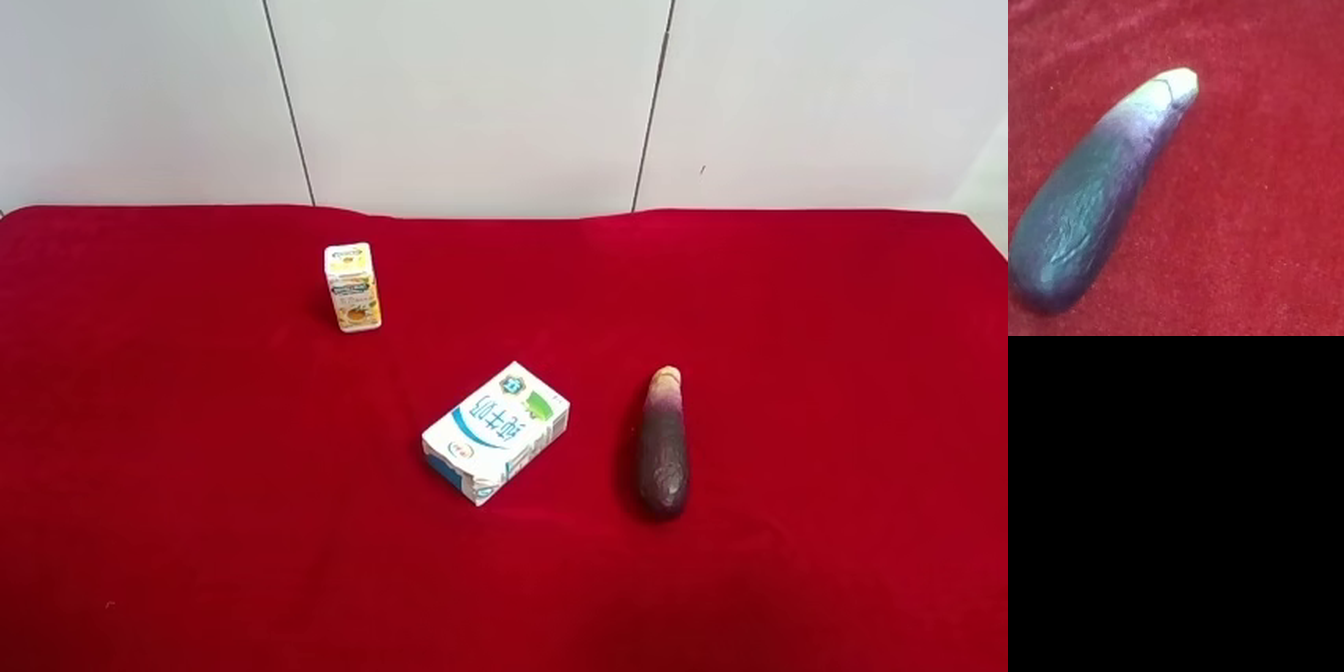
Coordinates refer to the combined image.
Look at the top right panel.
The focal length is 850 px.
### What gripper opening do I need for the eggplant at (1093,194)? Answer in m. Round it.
0.04 m.

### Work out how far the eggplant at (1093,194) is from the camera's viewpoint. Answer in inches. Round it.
16 in.

